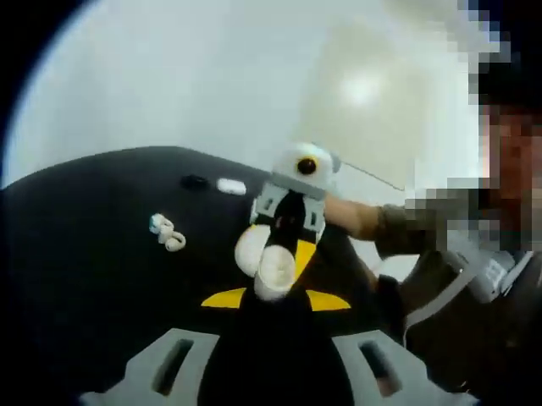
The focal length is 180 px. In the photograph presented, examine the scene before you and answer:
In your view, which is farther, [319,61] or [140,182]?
[319,61]

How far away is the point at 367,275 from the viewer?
0.693ft

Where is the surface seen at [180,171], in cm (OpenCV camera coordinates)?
(-22.6, -8.7, 37.1)

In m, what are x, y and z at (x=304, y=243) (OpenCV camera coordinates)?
(0.027, 0.034, 0.172)

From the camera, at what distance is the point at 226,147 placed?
27.07 inches

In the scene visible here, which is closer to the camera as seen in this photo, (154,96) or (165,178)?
(165,178)

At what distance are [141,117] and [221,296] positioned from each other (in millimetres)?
633

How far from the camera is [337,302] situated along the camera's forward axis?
3.32 inches

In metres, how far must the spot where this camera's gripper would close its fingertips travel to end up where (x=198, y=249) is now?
0.084

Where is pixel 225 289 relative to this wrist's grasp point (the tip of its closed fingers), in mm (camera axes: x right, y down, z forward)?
(-38, 15, 4)

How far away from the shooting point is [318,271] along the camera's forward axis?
0.195 m

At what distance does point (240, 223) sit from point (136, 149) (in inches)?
20.62

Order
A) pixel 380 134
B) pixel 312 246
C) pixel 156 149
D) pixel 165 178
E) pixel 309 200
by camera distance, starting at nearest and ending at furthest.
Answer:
1. pixel 312 246
2. pixel 309 200
3. pixel 165 178
4. pixel 156 149
5. pixel 380 134

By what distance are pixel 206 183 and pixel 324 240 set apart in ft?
0.816

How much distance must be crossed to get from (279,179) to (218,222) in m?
0.096

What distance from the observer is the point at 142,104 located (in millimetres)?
382

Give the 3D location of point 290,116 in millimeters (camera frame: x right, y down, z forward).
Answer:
(50, -359, 635)

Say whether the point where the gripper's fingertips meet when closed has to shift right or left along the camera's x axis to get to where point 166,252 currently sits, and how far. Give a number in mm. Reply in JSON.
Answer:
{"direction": "left", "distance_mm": 99}

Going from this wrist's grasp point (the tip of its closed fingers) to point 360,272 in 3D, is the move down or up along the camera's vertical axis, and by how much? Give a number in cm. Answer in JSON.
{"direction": "down", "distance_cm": 3.8}

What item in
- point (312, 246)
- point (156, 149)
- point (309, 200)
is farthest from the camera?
point (156, 149)

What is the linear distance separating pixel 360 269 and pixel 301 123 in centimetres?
59.4

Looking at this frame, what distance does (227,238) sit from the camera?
0.197 metres

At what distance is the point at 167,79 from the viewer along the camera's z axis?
416 mm

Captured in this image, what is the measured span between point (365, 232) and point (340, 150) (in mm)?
438

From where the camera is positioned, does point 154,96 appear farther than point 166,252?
Yes

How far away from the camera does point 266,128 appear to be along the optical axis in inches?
25.82

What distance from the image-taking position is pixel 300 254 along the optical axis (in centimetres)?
16.1
